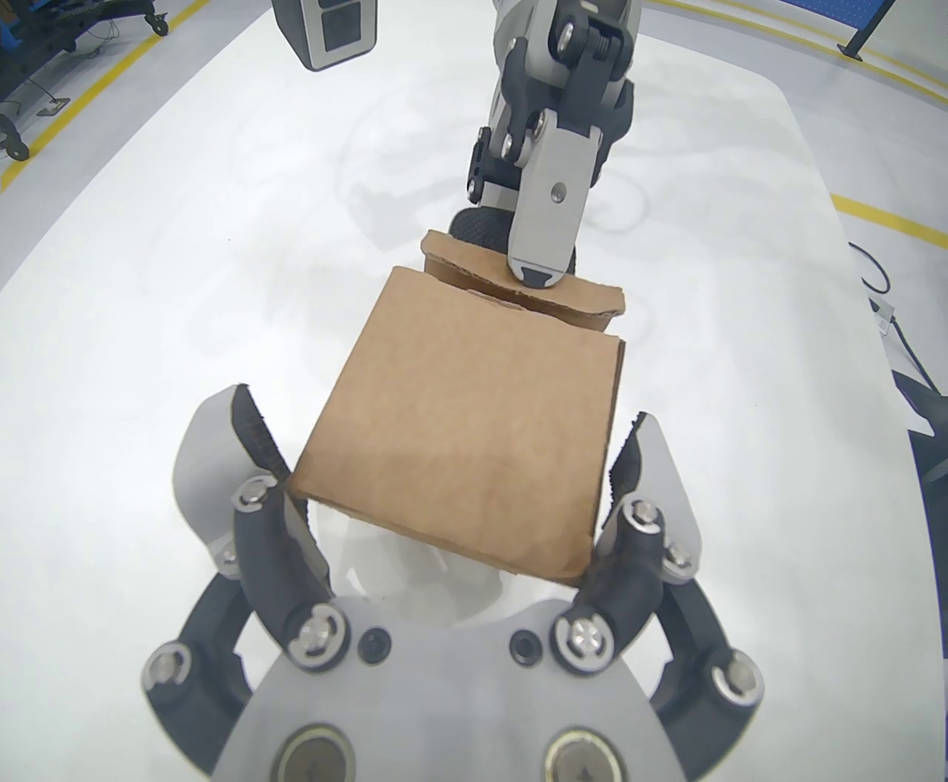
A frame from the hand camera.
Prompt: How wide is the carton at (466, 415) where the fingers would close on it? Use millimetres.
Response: Roughly 85 mm

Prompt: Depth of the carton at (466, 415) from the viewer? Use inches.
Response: Roughly 4.3 in

